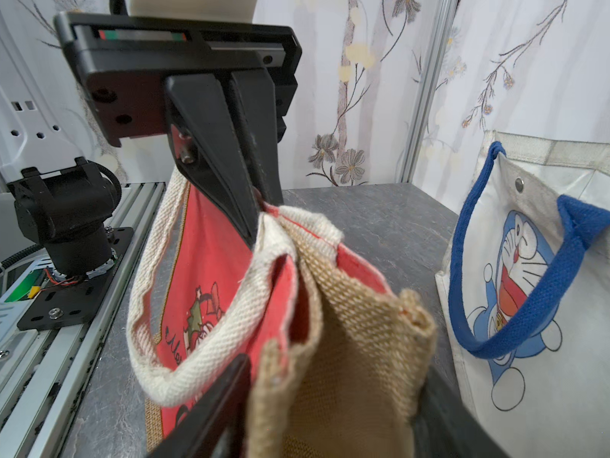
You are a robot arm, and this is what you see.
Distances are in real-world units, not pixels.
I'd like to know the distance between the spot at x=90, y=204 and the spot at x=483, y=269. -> Somewhere around 493 mm.
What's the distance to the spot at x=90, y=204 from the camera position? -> The depth is 354 mm.
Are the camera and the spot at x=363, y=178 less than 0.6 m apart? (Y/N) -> N.
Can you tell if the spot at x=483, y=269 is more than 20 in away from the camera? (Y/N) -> N.
